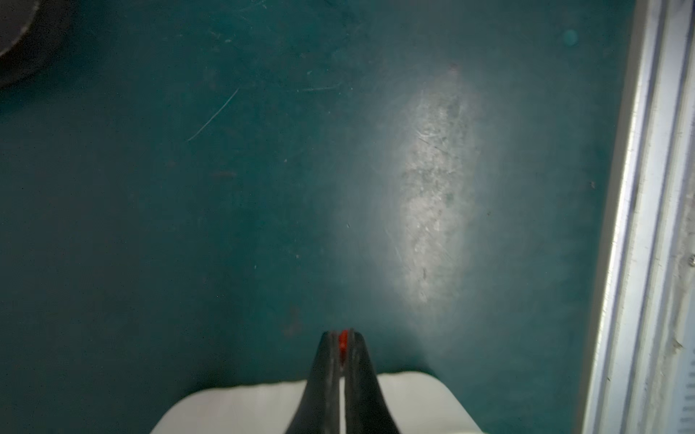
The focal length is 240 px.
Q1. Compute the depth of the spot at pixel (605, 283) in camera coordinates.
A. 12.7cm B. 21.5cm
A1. B

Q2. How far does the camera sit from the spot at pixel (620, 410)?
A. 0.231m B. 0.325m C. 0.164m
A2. A

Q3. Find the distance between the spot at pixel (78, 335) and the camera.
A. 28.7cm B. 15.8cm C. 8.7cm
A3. B

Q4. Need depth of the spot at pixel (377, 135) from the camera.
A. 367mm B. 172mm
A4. B

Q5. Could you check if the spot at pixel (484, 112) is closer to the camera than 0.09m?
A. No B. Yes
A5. A

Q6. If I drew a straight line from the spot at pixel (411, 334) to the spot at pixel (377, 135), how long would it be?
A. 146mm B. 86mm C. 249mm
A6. A

